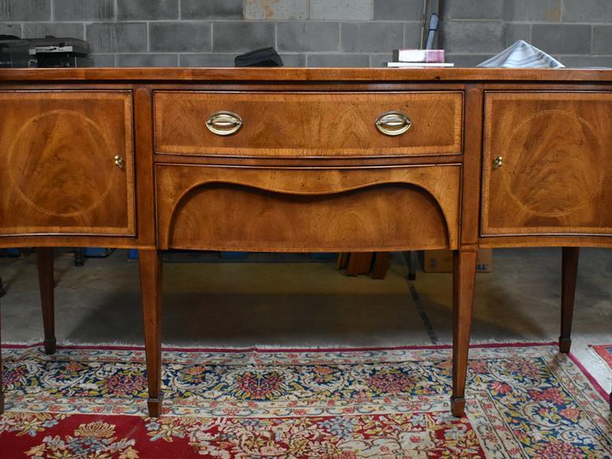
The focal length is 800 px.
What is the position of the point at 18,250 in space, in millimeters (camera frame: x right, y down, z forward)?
(-1418, 102, 3922)

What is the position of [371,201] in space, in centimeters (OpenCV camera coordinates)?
(16, -7, 198)

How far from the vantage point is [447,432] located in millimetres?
2024

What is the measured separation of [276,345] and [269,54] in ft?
4.28

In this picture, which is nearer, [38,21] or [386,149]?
[386,149]

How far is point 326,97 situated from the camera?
189 centimetres

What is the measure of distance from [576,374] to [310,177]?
109cm

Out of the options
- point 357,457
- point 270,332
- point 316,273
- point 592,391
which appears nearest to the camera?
point 357,457

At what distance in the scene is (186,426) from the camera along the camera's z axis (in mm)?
2052

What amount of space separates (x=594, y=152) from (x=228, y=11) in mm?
2418

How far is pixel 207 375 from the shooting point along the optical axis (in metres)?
2.38

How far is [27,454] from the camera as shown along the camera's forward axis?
6.23 feet

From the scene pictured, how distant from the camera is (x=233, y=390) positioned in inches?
89.6

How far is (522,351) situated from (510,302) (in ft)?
1.83

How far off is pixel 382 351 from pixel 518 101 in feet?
3.26

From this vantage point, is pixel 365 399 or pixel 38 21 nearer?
pixel 365 399

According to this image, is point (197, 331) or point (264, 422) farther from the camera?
point (197, 331)

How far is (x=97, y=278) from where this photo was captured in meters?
3.48

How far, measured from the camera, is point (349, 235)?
6.52ft

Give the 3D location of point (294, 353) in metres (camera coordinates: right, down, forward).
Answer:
(-0.04, 0.40, 2.56)

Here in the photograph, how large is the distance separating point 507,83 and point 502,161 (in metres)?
0.19

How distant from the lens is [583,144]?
1954 mm

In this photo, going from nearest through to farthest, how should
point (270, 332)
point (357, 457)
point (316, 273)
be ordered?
point (357, 457)
point (270, 332)
point (316, 273)
